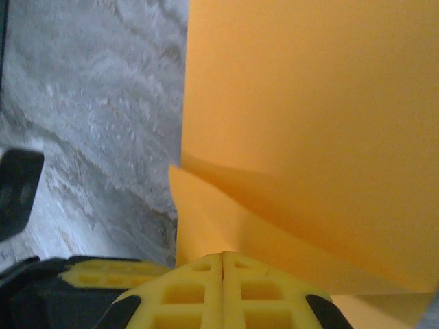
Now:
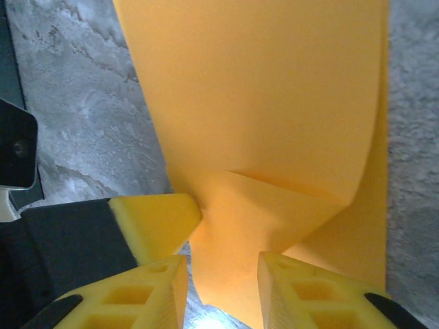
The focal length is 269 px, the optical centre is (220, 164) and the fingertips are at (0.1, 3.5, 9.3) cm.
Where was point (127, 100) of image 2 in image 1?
[153, 77]
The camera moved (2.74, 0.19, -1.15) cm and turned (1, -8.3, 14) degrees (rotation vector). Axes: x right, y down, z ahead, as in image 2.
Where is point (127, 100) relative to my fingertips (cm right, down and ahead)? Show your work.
Same point in image 1: (153, 77)
Lens distortion: small
Without the rotation = (153, 77) rotated by (-1, 8.3, -14) degrees = (175, 98)
Shift in x = 175 - 127 = 48 px
Pixels from centre = 175 - 220 = -45 px
Depth = (focal length × move right - pixels from centre × move ahead) / shift = (269 × 2.74 - (-45) × (-1.15)) / 48 = (737.06 - 51.75) / 48 = 685.31 / 48 = 14.3 cm
Right of the camera = (x - centre x) × depth / focal length = (127 - 220) × 14.3 / 269 = -4.9 cm
Down from the camera = (y - centre y) × depth / focal length = (100 - 164) × 14.3 / 269 = -3.4 cm
Offset = (right, down, depth) - fingertips = (-4.9, -3.4, 14.3) - (0.1, 3.5, 9.3) = (-5.0, -6.9, 5.0) cm
Would closing now pinch that exact spot? no
